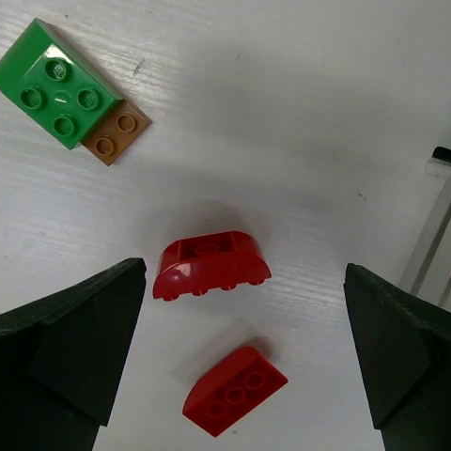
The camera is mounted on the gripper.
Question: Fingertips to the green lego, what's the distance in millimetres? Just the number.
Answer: 117

